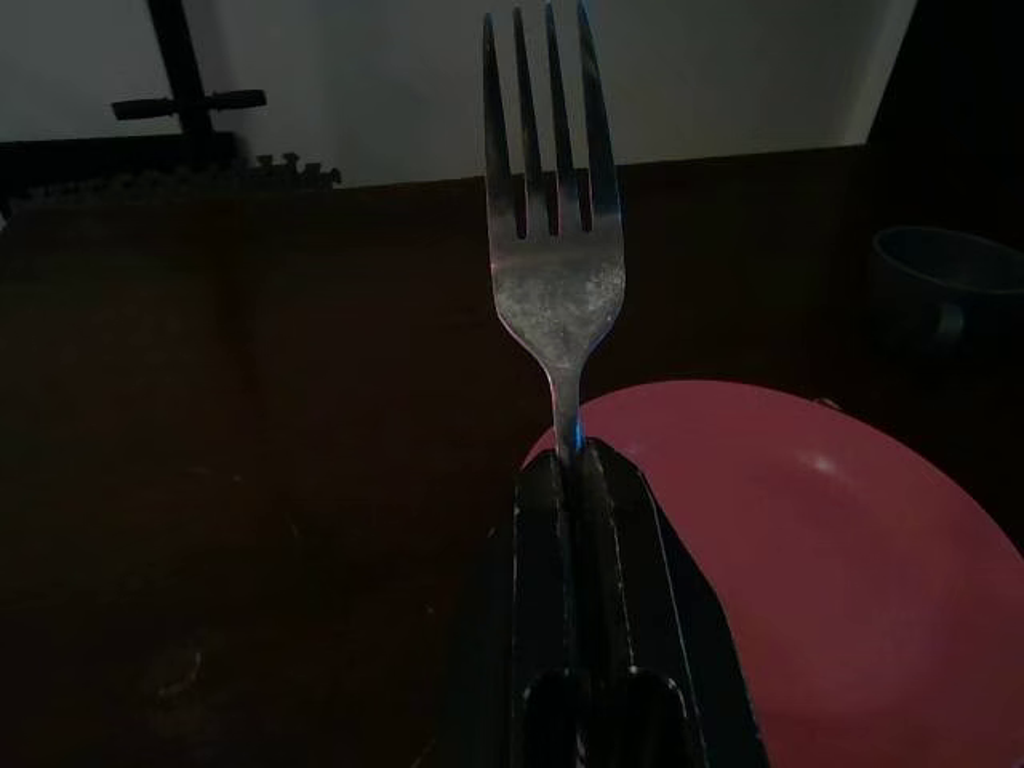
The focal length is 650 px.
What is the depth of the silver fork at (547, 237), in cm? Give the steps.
True size ≈ 2.5 cm
Edges: (490, 241), (621, 232)
Size in pixels = sqrt((621 - 490)^2 + (241 - 232)^2) = 131 px
Depth = focal length * true size / size in pixels = 650 * 2.5 / 131 = 12.4 cm
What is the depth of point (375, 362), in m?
0.374
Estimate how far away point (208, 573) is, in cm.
25.1
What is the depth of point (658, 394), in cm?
33.3
